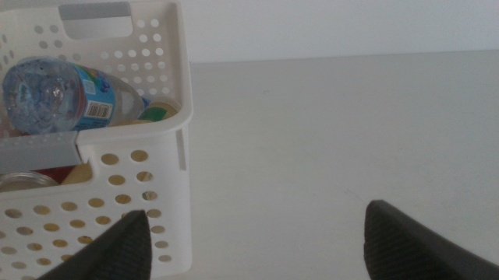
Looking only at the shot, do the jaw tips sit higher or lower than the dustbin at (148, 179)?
Lower.
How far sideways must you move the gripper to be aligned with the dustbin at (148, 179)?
Left 6.2 cm.
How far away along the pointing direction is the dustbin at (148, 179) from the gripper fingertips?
8.0 cm.
